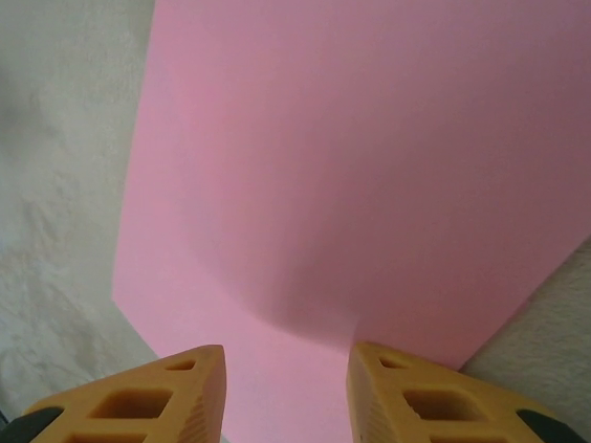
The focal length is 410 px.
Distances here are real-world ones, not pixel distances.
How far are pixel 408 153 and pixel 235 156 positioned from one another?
0.042 metres

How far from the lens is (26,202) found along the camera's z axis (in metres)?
0.186

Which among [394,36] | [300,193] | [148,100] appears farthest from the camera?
[148,100]

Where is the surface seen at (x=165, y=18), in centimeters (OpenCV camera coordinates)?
(-3.1, -4.9, 9.7)

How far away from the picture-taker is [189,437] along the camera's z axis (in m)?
0.065

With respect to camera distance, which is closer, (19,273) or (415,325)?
(415,325)

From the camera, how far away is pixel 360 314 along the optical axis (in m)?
0.089

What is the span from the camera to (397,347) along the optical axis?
8.6 cm

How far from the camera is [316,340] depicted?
100mm

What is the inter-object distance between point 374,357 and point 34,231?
17.8 cm

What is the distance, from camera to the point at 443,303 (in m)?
0.077

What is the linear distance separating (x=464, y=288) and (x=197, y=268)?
0.075 meters

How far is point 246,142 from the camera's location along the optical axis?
0.308 feet

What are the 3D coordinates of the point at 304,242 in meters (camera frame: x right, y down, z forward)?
(0.002, 0.005, 0.093)

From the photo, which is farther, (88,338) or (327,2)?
(88,338)

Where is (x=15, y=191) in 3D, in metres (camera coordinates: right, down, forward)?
(-0.132, -0.014, 0.190)

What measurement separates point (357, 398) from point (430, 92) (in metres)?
0.063

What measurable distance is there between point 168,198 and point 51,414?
6.7 centimetres

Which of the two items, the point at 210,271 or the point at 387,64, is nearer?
the point at 387,64

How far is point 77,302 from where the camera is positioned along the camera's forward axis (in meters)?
0.184

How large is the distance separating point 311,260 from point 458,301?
0.032 metres

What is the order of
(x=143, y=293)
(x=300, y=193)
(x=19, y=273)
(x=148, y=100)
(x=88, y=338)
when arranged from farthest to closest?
(x=19, y=273)
(x=88, y=338)
(x=143, y=293)
(x=148, y=100)
(x=300, y=193)

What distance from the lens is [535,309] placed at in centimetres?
6.8
